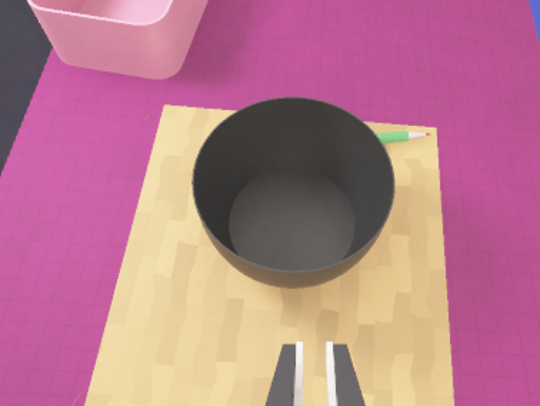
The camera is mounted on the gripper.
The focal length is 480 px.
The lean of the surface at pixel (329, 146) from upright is 15 degrees.
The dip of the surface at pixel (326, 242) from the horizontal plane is 0 degrees.
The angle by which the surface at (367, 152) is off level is 86 degrees.
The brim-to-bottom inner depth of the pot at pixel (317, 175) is 7.3 cm.
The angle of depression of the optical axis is 62 degrees.
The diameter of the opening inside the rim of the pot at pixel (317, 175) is 13.7 cm.
